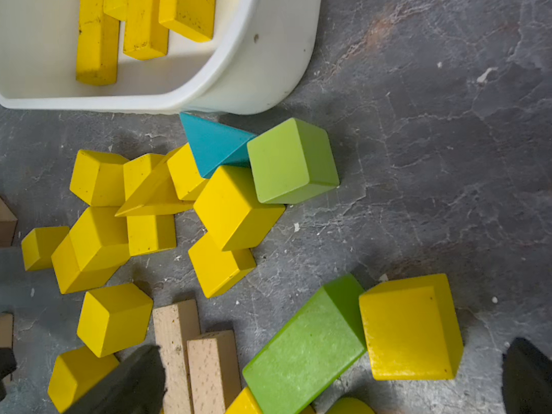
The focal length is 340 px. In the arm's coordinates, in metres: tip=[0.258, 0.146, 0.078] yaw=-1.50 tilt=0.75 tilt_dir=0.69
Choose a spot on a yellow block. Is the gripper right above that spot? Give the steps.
Yellow block: pixel (411, 330)
Going straight down, the gripper lands at: (379, 332)
Error right in the image: about 0.012 m
Error up in the image: about 0.003 m
Image right, in the arm's axes = (cos(yaw), sin(yaw)) = (cos(-1.50), sin(-1.50)) = (0.071, -0.997)
Image up, in the arm's axes = (-sin(yaw), cos(yaw)) = (0.997, 0.071)
Move = error right * image right + error up * image up = 0.012 * (0.071, -0.997) + 0.003 * (0.997, 0.071) = (0.004, -0.012) m
Goal = tip + move = (0.258, 0.146) + (0.004, -0.012) = (0.262, 0.134) m
Distance to move = sqrt(0.004^2 + (-0.012)^2) = 0.013 m
Lined up (within 0.02 m)? 0.013 < 0.02, so yes
